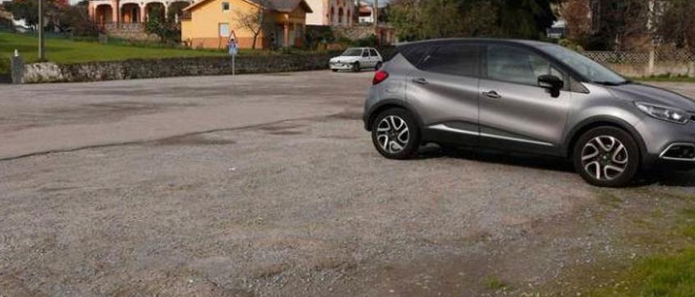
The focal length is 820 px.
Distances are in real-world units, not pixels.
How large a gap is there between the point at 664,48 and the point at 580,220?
34932 mm

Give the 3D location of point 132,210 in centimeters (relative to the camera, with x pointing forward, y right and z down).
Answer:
(748, -200, 57)

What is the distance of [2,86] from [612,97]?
29.9 meters

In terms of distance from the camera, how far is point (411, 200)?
8088 millimetres

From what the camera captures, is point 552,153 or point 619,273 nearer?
point 619,273

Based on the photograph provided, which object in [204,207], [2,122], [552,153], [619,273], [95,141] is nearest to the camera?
[619,273]

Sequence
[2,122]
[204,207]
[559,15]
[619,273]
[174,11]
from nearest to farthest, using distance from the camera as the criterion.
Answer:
[619,273] < [204,207] < [2,122] < [559,15] < [174,11]

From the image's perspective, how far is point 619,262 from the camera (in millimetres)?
6021

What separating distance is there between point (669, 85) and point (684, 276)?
29.4m

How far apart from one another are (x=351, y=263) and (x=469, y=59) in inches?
191

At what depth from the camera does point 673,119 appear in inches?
347

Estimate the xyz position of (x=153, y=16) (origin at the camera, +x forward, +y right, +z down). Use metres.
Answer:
(73.69, -17.67, -12.02)

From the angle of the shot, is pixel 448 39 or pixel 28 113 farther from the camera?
pixel 28 113

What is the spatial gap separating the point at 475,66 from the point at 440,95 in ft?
1.80

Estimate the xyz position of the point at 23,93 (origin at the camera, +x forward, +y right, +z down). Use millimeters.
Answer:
(27677, -11247, -1928)

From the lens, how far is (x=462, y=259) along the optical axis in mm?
6050

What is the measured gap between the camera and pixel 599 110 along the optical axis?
8960 mm

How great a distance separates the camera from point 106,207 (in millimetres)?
7584

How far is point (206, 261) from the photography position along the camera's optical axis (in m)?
5.84

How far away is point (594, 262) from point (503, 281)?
0.89 meters

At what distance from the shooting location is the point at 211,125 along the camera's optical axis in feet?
51.2

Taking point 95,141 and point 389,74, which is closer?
point 389,74

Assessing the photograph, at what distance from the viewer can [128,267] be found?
18.5ft
